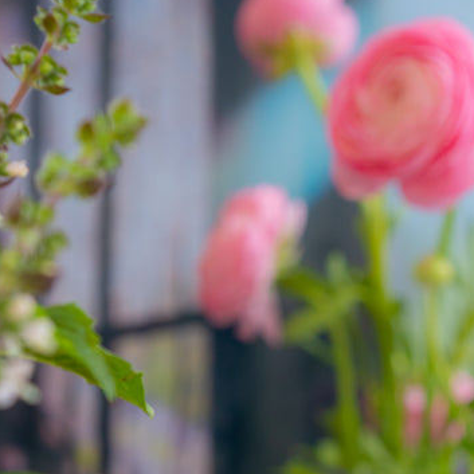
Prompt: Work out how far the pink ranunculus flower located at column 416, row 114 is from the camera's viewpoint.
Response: 52.7cm.

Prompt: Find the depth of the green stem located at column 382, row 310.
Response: 59.9cm.

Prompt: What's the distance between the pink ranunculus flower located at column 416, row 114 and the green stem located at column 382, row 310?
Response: 9.7cm.

